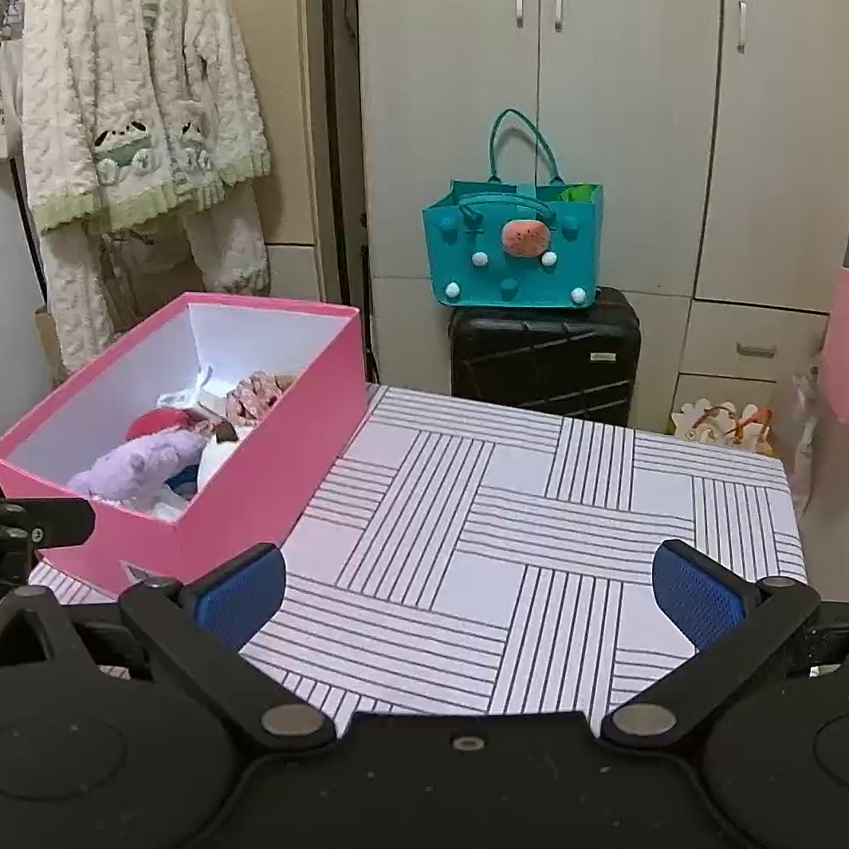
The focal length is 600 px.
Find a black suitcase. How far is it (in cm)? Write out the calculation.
Position in the image: (544, 353)
Endpoints: (447, 329), (639, 361)
Span in the image = sqrt((639 - 447)^2 + (361 - 329)^2) = 195 px
Real span: about 34.9 cm
Depth = focal length * real span / span in the image = 600 * 34.9 / 195 = 107.4 cm
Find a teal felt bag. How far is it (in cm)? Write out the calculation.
Position in the image: (512, 236)
Endpoints: (429, 206), (602, 208)
Span in the image = sqrt((602 - 429)^2 + (208 - 206)^2) = 173 px
Real span: about 28.7 cm
Depth = focal length * real span / span in the image = 600 * 28.7 / 173 = 99.5 cm
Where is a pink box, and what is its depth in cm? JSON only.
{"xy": [260, 476], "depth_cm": 37.2}
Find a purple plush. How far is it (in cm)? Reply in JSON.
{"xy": [145, 457], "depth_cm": 35.3}
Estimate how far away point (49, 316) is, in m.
1.223
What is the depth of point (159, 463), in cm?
36.8
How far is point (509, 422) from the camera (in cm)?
55.4
